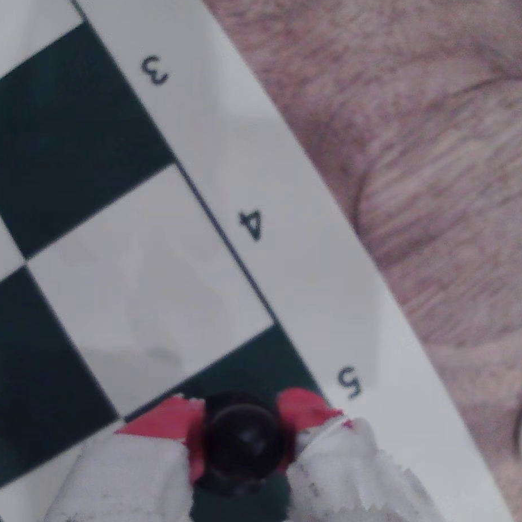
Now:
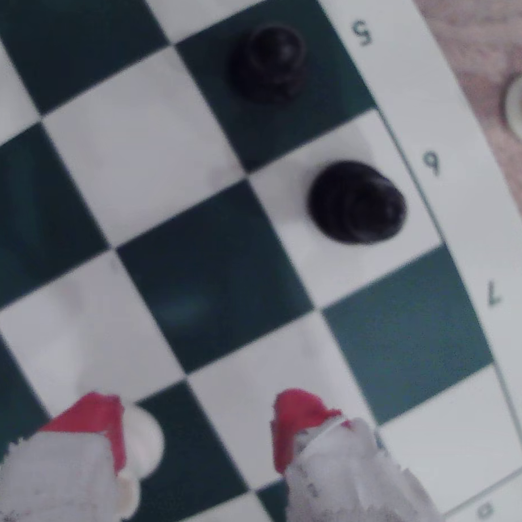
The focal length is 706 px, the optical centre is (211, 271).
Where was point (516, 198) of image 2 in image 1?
out of view
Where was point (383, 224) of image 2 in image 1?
out of view
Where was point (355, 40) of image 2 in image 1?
[340, 394]
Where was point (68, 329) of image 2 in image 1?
out of view
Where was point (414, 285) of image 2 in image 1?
out of view
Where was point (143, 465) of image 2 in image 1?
out of view
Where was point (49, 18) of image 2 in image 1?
out of view
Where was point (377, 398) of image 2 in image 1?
out of view
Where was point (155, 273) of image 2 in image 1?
out of view
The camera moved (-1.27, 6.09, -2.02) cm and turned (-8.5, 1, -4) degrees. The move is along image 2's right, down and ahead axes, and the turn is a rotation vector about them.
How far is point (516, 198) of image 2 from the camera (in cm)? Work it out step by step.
Match in image 1: out of view, so can't triangulate
Depth by eye ≈ 16.2 cm
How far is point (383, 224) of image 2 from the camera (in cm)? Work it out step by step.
Match in image 1: out of view, so can't triangulate
Depth by eye ≈ 12.6 cm
